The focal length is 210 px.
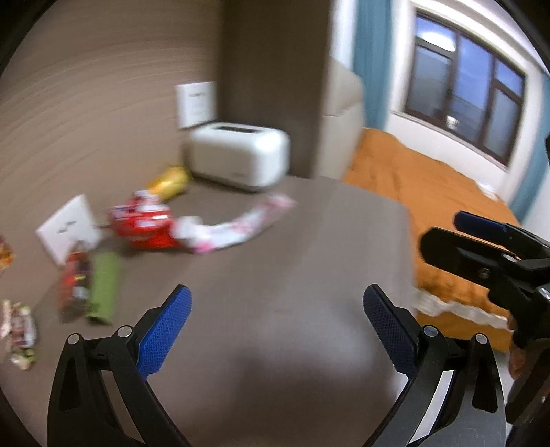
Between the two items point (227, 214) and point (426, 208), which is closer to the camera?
point (227, 214)

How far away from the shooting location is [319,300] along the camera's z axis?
0.704ft

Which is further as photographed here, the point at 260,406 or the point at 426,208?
the point at 426,208

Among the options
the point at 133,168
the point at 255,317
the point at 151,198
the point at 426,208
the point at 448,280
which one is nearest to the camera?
the point at 255,317

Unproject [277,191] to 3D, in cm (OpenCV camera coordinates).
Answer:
(0.6, -7.1, 37.1)

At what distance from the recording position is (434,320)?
0.70m

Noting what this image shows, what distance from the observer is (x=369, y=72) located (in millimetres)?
1502

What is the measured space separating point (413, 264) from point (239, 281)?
24.3 centimetres

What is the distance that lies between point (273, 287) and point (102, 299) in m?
0.20

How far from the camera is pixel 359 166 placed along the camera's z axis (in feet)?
3.68

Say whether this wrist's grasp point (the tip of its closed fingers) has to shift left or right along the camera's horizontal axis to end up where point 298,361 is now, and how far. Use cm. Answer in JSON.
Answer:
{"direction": "right", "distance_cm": 2.2}

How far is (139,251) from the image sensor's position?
24.5 centimetres

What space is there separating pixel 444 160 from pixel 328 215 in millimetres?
2391

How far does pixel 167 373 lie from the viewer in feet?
0.46

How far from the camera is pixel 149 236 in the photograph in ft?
0.75

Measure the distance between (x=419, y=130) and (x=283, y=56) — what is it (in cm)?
223.8

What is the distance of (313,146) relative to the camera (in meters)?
0.37

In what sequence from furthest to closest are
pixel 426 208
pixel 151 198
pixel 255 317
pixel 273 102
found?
pixel 426 208 > pixel 273 102 > pixel 151 198 > pixel 255 317

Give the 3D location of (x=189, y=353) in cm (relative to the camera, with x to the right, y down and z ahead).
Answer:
(-7.9, 11.3, 16.0)

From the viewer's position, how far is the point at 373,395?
0.13m

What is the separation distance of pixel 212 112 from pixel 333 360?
1.530ft

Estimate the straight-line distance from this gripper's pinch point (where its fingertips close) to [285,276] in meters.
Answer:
0.11

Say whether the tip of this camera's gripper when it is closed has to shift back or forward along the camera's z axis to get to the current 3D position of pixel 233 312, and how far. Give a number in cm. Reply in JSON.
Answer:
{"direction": "forward", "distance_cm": 6.7}

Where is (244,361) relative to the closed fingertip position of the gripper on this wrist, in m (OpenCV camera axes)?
(-0.027, 0.082, 0.030)

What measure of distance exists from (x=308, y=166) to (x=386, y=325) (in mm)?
360

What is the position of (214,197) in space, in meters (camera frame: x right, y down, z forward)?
(-0.101, -0.056, 0.347)
